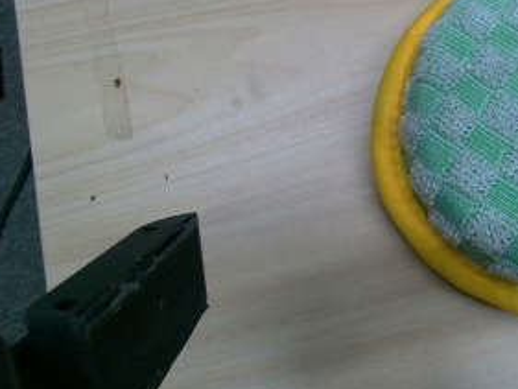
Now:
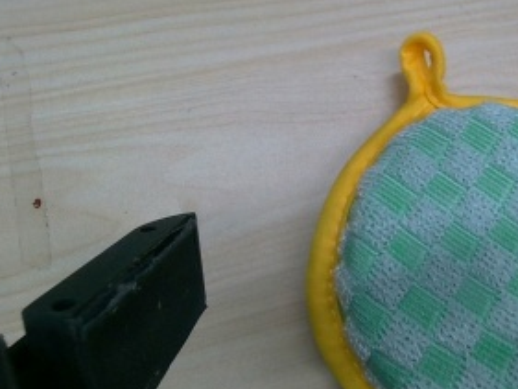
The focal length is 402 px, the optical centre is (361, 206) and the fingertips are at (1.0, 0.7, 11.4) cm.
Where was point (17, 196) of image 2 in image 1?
[99, 77]
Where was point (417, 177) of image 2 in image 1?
[480, 26]
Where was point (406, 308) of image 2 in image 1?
[473, 145]
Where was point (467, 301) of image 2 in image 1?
out of view
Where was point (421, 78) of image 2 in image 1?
out of view
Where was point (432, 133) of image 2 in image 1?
out of view
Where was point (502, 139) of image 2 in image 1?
out of view
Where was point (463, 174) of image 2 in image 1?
out of view
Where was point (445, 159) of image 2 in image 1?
[506, 11]
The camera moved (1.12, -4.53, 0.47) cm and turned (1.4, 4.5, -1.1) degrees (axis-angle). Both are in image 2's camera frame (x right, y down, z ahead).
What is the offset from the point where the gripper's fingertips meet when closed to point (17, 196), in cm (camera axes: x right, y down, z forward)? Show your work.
Match in image 1: (99, 77)
Lens distortion: small
With the camera's turn undone = (99, 77) rotated by (-1.4, -4.5, 1.1) degrees = (56, 75)
Shift in y = 75 - 196 = -121 px
Pixels from centre = 75 - 206 = -131 px
Depth = (focal length · move down - pixels from centre · move ahead) / shift = (402 · (-4.53) - (-131) · 0.47) / (-121) = (-1821.06 - (-61.57)) / (-121) = -1759.49 / (-121) = 14.5 cm
Right of the camera ≈ -12.6 cm
Down from the camera ≈ -0.4 cm
From the fingertips = (right, down, depth) - fingertips = (-12.6, -0.4, 14.5) - (1.0, 0.7, 11.4) = (-13.6, -1.1, 3.1) cm
Between the fingers? no
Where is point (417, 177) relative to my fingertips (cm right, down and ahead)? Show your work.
Match in image 1: (480, 26)
Lens distortion: small
With the camera's turn undone = (480, 26) rotated by (-1.4, -4.5, 1.1) degrees = (449, 43)
Shift in y = 43 - 177 = -134 px
Pixels from centre = 43 - 206 = -163 px
Depth = (focal length · move down - pixels from centre · move ahead) / shift = (402 · (-4.53) - (-163) · 0.47) / (-134) = (-1821.06 - (-76.61)) / (-134) = -1744.45 / (-134) = 13.0 cm
Right of the camera = (x - centre x) · depth / focal length = (417 - 361) · 13.0 / 402 = 1.8 cm
Down from the camera = (y - centre y) · depth / focal length = (177 - 206) · 13.0 / 402 = -0.9 cm
From the fingertips = (right, down, depth) - fingertips = (1.8, -0.9, 13.0) - (1.0, 0.7, 11.4) = (0.8, -1.6, 1.6) cm
Between the fingers? no
